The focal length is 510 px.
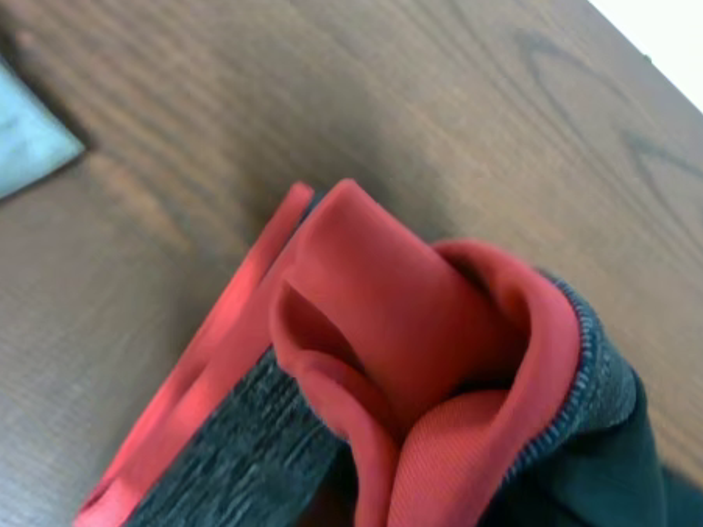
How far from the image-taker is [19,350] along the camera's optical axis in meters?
0.183

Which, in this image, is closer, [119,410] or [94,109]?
[119,410]

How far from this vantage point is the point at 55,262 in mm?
194

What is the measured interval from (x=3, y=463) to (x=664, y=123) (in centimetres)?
45.5

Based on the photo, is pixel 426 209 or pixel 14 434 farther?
pixel 426 209

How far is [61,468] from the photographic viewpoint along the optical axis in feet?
0.585

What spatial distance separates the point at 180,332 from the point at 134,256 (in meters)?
0.035

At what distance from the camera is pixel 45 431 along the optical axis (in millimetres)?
180

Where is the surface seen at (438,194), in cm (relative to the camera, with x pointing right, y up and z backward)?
(4.8, 3.8, -27.4)

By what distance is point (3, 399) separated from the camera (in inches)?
6.99

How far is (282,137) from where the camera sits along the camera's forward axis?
0.245m

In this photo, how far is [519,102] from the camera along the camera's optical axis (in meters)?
0.320

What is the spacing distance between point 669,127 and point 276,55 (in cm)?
32.1

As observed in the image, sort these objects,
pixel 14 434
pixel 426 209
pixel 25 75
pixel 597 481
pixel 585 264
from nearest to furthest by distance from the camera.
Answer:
pixel 597 481
pixel 14 434
pixel 25 75
pixel 426 209
pixel 585 264

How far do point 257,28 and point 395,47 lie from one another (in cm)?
7.9

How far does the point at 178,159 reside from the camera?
0.730ft

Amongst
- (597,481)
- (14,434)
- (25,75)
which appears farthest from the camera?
(25,75)

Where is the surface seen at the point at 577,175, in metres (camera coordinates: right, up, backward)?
(0.150, 0.058, -0.324)

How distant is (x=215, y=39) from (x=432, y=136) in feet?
0.399

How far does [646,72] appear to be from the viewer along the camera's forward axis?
1.286 feet

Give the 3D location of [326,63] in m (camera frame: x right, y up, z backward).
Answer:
(-0.013, 0.105, -0.267)

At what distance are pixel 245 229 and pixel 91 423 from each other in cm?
9.3
